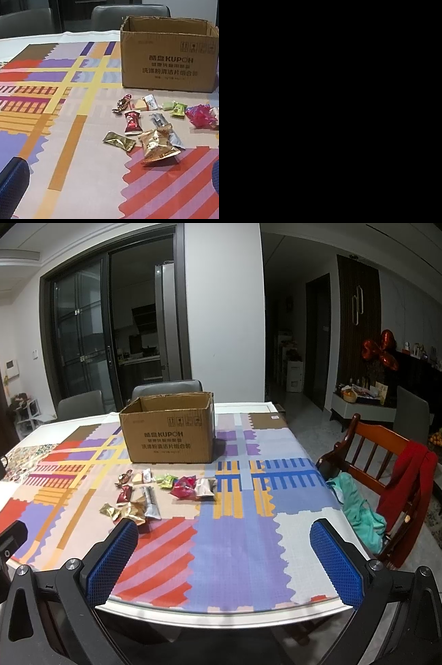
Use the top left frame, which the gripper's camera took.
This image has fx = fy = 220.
In the real world, how wide is the open cardboard box near (x=170, y=58)? Answer: I'd estimate 22.9 cm.
Which is closest to the camera between the open cardboard box near (x=170, y=58) and the gold packet near (x=158, y=147)? Answer: The gold packet is in front.
How far is the colourful patterned cloth near (x=58, y=125) from me, looking through this camera? Answer: 46.2 cm or so.
